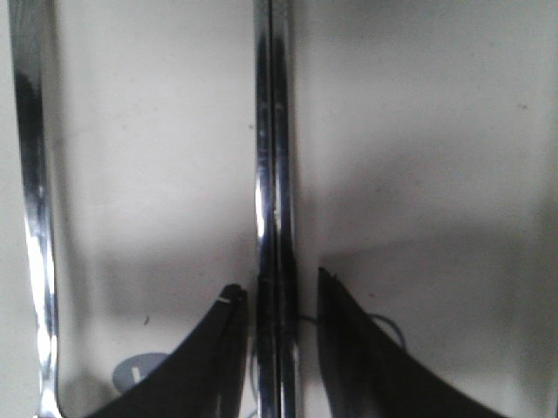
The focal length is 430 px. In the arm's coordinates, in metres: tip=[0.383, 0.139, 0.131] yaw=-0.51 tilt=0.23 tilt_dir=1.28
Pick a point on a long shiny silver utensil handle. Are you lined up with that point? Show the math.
Long shiny silver utensil handle: pixel (33, 193)
Going straight down, the gripper lands at: (288, 302)
Gap right in the picture ≈ -0.069 m
Gap up in the picture ≈ 0.035 m
Picture right, in the arm's axes = (cos(yaw), sin(yaw)) = (cos(-0.51), sin(-0.51)) = (0.873, -0.488)
Picture up, in the arm's axes = (-sin(yaw), cos(yaw)) = (0.488, 0.873)
Move = gap right * picture right + gap up * picture up = -0.069 * (0.873, -0.488) + 0.035 * (0.488, 0.873) = (-0.043, 0.064) m
Target = tip + move = (0.383, 0.139) + (-0.043, 0.064) = (0.340, 0.203) m
Length of the move = sqrt((-0.043)^2 + 0.064^2) = 0.077 m
Lined up (within 0.02 m)? 0.077 >= 0.02, so no
